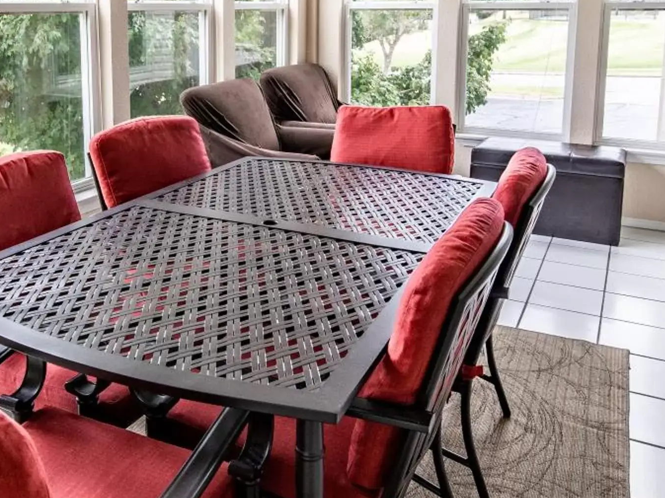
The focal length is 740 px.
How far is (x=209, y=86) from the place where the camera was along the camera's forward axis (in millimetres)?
3798

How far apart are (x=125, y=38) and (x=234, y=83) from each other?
79 cm

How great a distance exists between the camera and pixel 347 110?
9.73 feet

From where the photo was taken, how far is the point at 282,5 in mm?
5145

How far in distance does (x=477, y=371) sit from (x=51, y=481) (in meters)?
1.11

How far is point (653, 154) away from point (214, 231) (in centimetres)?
363

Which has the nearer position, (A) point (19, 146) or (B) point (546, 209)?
(A) point (19, 146)

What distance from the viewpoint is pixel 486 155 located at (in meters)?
4.59

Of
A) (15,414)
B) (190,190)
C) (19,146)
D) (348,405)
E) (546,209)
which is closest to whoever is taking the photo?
(348,405)

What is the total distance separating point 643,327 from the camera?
135 inches

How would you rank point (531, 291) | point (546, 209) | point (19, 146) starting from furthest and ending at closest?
point (546, 209), point (531, 291), point (19, 146)

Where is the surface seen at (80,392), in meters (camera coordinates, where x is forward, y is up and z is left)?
(1.61, -0.31, 0.56)

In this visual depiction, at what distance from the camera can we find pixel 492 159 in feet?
15.0

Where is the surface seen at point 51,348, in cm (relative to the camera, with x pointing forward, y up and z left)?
(127, -18, 50)

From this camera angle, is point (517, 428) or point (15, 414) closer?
point (15, 414)

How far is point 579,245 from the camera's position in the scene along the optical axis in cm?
452

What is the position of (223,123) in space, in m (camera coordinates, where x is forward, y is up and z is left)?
(3.79, 0.67, 0.58)

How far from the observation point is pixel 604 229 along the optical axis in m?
4.48

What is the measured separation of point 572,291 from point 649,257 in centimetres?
82

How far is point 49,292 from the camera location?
1.50 m

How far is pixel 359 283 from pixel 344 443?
1.07 ft

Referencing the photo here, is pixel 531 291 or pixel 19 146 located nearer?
pixel 19 146

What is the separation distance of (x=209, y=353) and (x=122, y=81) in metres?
2.47
